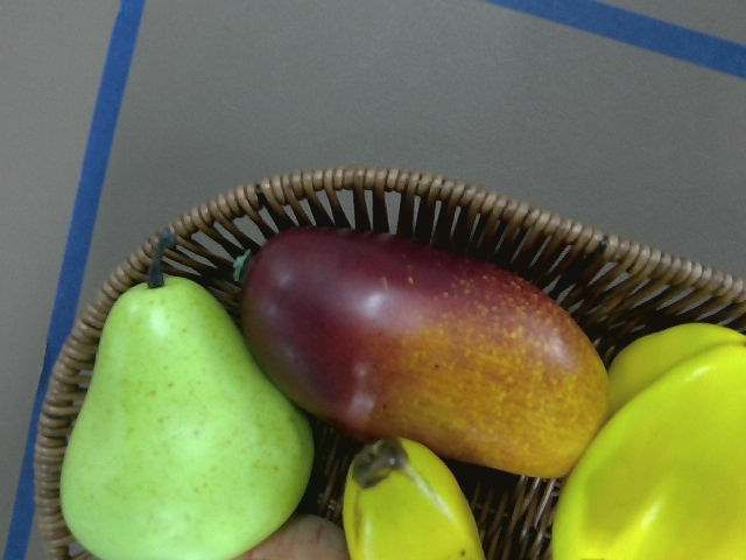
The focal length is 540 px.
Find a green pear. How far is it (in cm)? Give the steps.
Location: (188, 461)
Endpoints: (62, 502), (252, 359)
Span in the image = √((252 - 62)² + (502 - 359)²) = 238 px
Real span ≈ 6.8 cm
Depth = focal length × real span / span in the image = 540 × 6.8 / 238 = 15.4 cm
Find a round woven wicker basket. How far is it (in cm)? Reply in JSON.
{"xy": [623, 288], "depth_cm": 16.8}
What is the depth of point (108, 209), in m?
0.216
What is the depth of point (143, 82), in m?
0.206
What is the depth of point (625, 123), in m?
0.190
